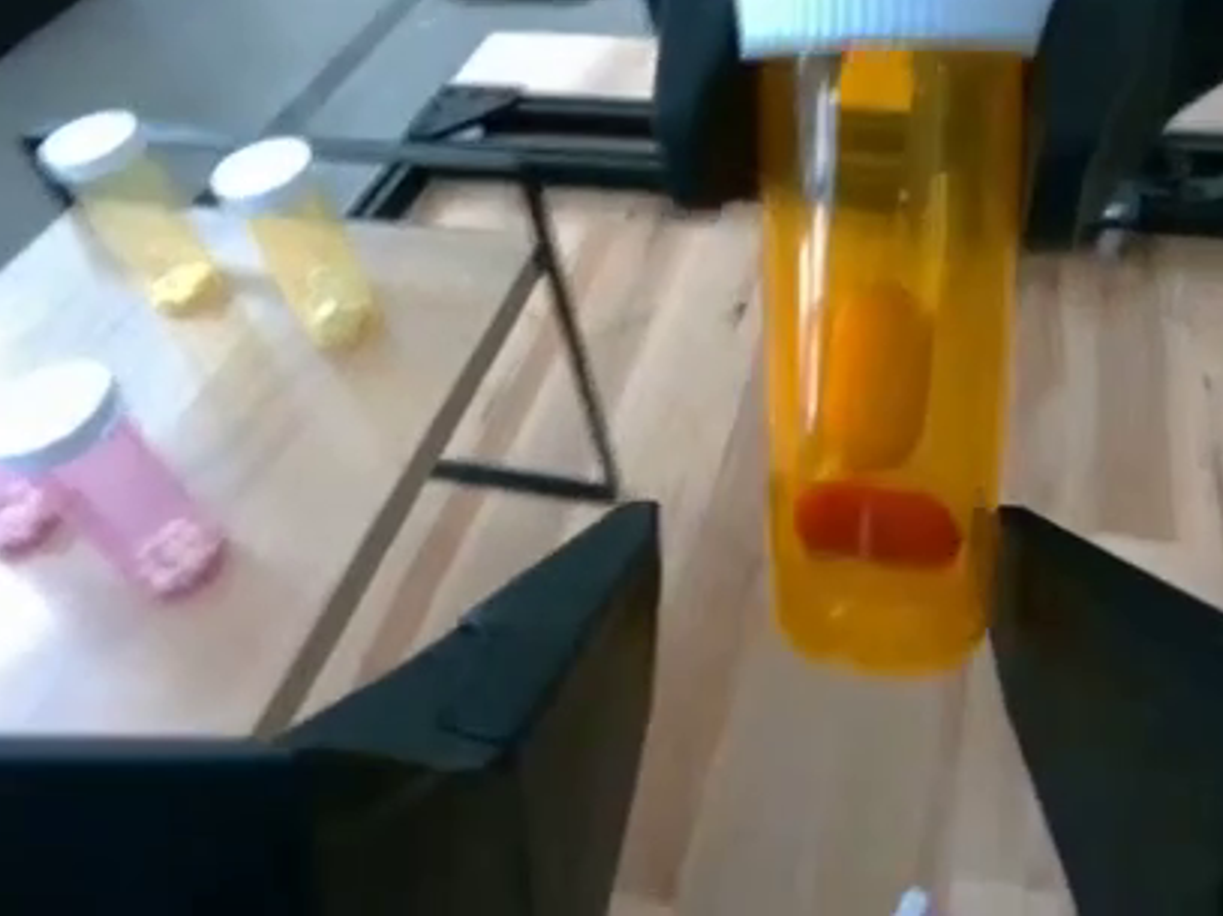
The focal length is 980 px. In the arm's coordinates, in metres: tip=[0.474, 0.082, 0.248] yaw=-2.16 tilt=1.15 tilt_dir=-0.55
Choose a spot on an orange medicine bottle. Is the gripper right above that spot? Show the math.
Orange medicine bottle: at (887, 13)
Going straight down, the gripper lands at: (842, 553)
Gap right in the picture ≈ 0.007 m
Gap up in the picture ≈ 0.019 m
Picture right, in the arm's axes = (cos(yaw), sin(yaw)) = (cos(-2.16), sin(-2.16)) = (-0.556, -0.831)
Picture up, in the arm's axes = (-sin(yaw), cos(yaw)) = (0.831, -0.556)
Move = gap right * picture right + gap up * picture up = 0.007 * (-0.556, -0.831) + 0.019 * (0.831, -0.556) = (0.012, -0.016) m
New position = tip + move = (0.474, 0.082) + (0.012, -0.016) = (0.486, 0.066) m
Distance to move = sqrt(0.012^2 + (-0.016)^2) = 0.02000 m
Lined up (within 0.02 m)? 0.02000 >= 0.02, so no
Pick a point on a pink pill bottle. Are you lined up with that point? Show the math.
Pink pill bottle: at (61, 436)
Going straight down, the gripper lands at: (842, 553)
Gap right in the picture ≈ -0.162 m
Gap up in the picture ≈ 0.073 m
Picture right, in the arm's axes = (cos(yaw), sin(yaw)) = (cos(-2.16), sin(-2.16)) = (-0.556, -0.831)
Picture up, in the arm's axes = (-sin(yaw), cos(yaw)) = (0.831, -0.556)
Move = gap right * picture right + gap up * picture up = -0.162 * (-0.556, -0.831) + 0.073 * (0.831, -0.556) = (0.151, 0.094) m
New position = tip + move = (0.474, 0.082) + (0.151, 0.094) = (0.625, 0.176) m
Distance to move = sqrt(0.151^2 + 0.094^2) = 0.178 m
Lined up (within 0.02 m)? 0.178 >= 0.02, so no
